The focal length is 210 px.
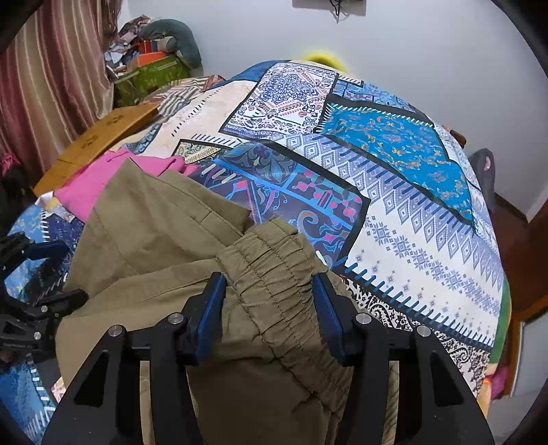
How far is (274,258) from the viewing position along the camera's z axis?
0.118 meters

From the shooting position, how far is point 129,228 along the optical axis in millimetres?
138

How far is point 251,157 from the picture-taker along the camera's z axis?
190mm

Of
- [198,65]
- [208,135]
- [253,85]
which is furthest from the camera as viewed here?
[198,65]

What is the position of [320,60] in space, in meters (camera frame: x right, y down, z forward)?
(0.309, -0.989, 0.938)

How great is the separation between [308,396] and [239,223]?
119 mm

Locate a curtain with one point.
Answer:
(51, 79)

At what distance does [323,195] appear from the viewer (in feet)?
0.579

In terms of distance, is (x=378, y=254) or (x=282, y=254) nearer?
(x=282, y=254)

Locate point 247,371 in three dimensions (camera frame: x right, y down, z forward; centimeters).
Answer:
(-1.1, 7.7, 9.5)

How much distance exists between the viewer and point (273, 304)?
10.7 centimetres

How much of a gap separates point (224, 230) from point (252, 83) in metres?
0.450

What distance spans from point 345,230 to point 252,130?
273 millimetres

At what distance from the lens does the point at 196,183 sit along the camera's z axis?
0.515ft

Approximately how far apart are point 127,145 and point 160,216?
1.259 feet

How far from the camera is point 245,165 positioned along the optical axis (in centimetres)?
18.9

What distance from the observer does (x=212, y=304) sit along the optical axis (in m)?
0.084

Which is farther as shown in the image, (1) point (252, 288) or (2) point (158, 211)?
(2) point (158, 211)
